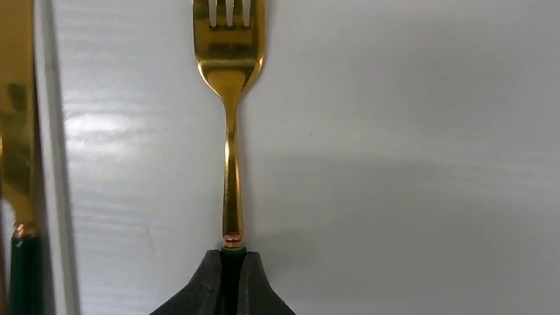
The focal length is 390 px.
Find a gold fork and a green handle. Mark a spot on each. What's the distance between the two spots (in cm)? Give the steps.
Gold fork: at (228, 50), depth ≈ 13.2 cm
Green handle: at (26, 282), depth ≈ 14.4 cm
Gap across the image ≈ 11.1 cm
Depth gap = 14.4 − 13.2 = 1.2 cm
Straight-line distance = √(gap across the image² + depth gap²) = √(11.1² + 1.2²) = 11.2 cm
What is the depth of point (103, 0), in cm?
13.0
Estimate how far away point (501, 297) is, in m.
0.165
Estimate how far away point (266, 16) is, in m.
0.134
